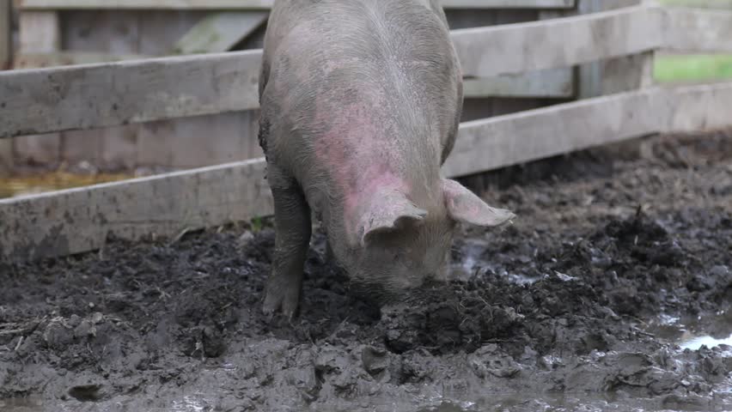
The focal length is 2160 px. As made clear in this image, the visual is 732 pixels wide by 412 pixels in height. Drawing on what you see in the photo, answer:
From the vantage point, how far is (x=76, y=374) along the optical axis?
7777 mm

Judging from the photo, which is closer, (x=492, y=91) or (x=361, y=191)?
(x=361, y=191)

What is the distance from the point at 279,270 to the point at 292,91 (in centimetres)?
120

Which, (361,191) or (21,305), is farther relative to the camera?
(21,305)

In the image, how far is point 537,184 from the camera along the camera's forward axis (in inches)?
601

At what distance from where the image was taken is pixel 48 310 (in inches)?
355

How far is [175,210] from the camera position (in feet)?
38.8

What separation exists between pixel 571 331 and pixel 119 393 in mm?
1889

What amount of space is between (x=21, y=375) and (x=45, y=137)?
8.84m

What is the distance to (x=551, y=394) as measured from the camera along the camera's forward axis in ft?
25.3

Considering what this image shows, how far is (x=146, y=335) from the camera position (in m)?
8.44

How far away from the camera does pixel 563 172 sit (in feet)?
52.2

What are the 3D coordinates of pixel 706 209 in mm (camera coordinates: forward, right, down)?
(13367, 2107, 19)

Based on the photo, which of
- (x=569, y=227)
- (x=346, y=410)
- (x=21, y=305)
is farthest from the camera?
(x=569, y=227)

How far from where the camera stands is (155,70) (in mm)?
11578

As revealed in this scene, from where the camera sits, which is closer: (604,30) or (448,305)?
(448,305)

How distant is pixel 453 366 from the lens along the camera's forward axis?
792cm

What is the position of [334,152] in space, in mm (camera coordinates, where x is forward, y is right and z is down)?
(7844, -114, -195)

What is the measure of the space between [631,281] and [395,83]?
8.27ft

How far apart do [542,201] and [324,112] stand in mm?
6123

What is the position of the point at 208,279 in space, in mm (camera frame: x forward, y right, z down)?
(10016, -731, 340)

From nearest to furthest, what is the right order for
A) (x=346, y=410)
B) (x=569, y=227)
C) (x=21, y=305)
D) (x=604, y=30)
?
(x=346, y=410)
(x=21, y=305)
(x=569, y=227)
(x=604, y=30)

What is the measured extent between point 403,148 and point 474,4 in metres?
8.22
